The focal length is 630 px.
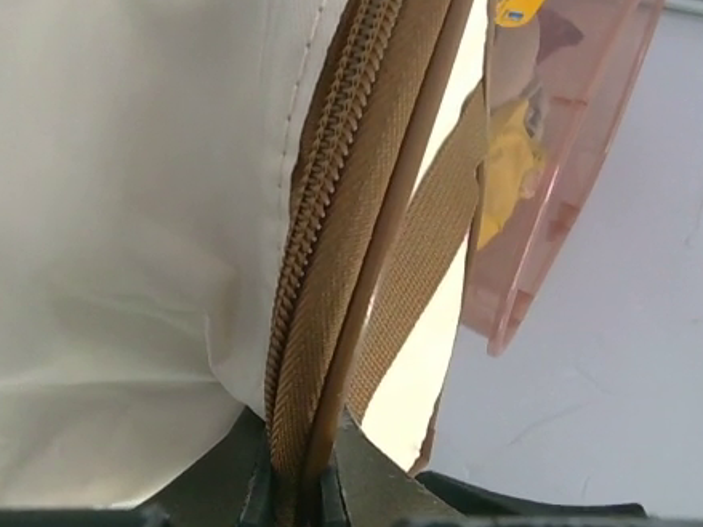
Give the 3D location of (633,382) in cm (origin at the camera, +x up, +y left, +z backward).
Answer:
(-15.1, -35.2, -80.2)

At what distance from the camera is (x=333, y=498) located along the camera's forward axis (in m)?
0.070

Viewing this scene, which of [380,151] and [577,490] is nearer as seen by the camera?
[380,151]

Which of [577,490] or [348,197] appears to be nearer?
[348,197]

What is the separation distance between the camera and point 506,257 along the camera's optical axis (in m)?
0.519

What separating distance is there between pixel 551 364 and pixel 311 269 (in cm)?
80.2

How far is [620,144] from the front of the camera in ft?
2.780

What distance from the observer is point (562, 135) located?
472 mm

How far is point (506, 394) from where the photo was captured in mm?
846

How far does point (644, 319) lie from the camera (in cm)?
80.9

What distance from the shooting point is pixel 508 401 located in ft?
2.769

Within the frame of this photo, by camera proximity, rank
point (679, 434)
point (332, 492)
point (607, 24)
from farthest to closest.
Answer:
point (679, 434) → point (607, 24) → point (332, 492)

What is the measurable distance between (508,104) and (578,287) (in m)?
0.413

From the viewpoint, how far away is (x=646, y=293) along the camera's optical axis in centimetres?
81.3

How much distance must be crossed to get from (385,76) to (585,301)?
2.645ft

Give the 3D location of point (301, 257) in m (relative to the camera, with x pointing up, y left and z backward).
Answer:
(0.001, 0.008, -0.090)

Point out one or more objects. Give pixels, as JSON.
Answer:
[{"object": "bag", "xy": [28, 215]}]
